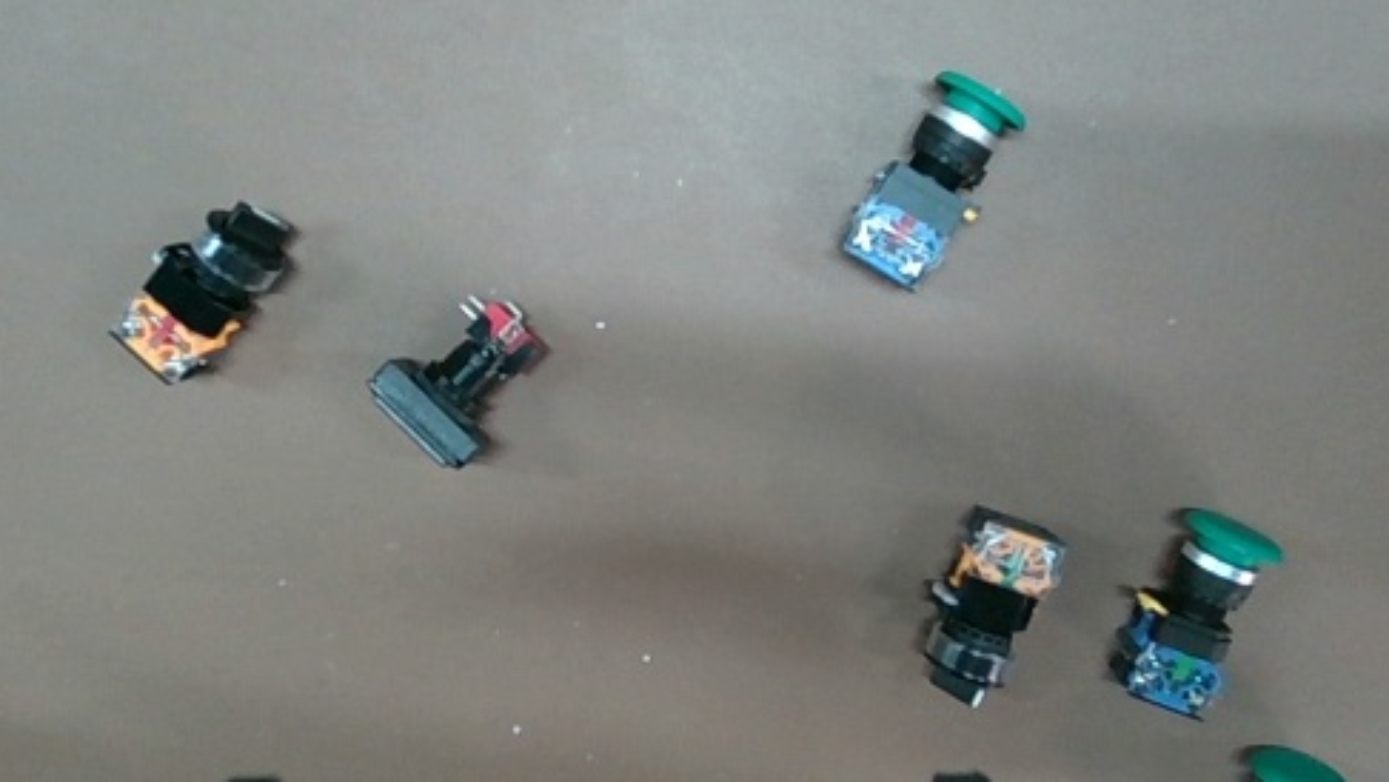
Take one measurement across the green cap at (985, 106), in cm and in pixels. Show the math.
Real span ≈ 3.6 cm
Endpoints: (940, 78), (1022, 129)
Apparent span = √((1022 - 940)² + (129 - 78)²) = 97 px
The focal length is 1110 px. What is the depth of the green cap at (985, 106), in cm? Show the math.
Distance = focal length × real span / apparent span = 1110 × 3.6 / 97 = 41.2 cm
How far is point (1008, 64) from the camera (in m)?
0.427
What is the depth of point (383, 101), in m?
0.445
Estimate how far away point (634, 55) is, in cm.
43.6
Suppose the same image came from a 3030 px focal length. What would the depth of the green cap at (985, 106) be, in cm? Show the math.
Distance = focal length × real span / apparent span = 3030 × 3.6 / 97 = 112.5 cm
